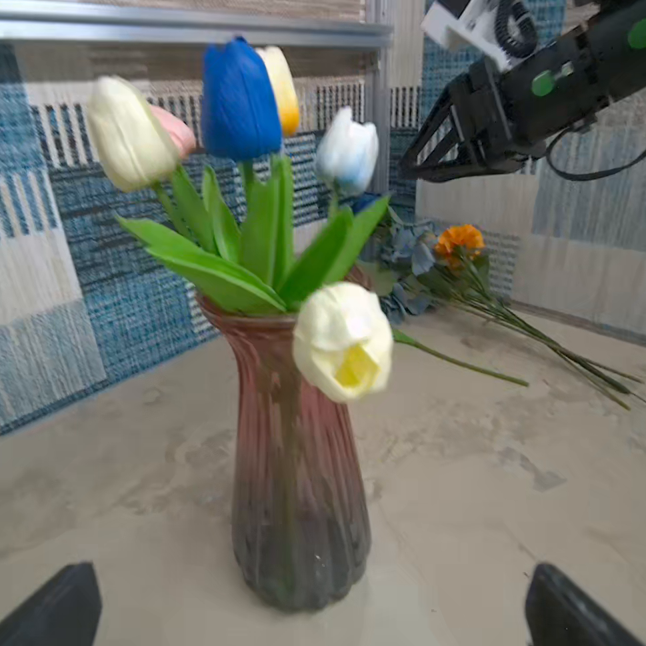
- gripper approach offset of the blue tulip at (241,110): 5.3 in
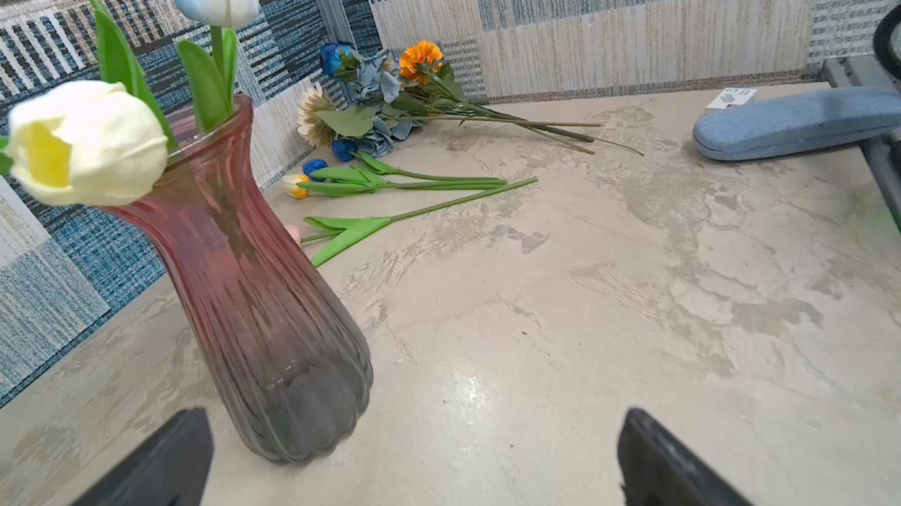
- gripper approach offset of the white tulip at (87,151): 2.0 in
